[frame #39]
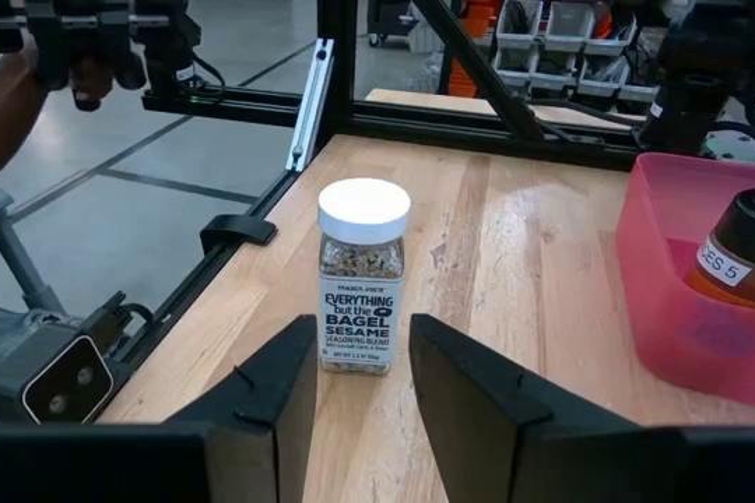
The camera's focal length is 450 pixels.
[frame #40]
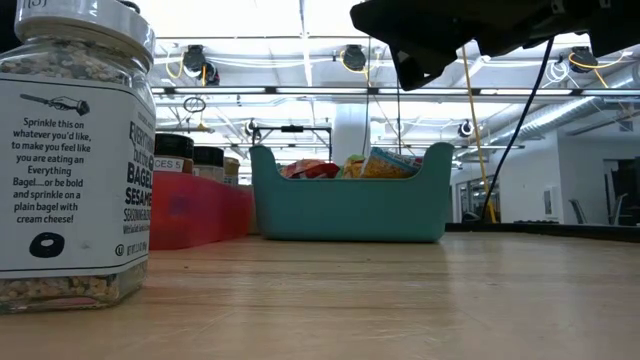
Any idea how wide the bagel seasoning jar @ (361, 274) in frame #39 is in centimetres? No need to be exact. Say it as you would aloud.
four centimetres
